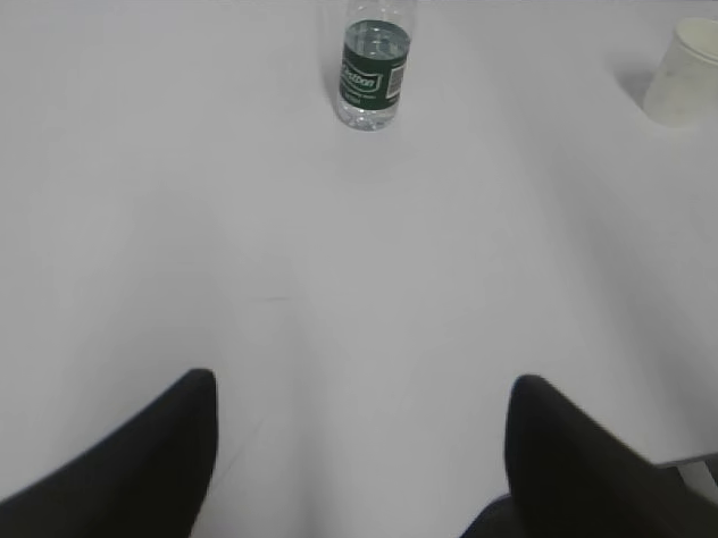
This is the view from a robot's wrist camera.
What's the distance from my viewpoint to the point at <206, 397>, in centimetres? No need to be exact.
11 cm.
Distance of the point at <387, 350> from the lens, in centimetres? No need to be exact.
38 cm.
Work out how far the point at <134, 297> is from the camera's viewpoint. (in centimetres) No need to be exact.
39 cm.
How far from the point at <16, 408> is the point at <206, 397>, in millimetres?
293 mm.
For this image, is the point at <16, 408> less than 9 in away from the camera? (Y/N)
N.
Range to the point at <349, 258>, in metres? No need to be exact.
0.43 m.
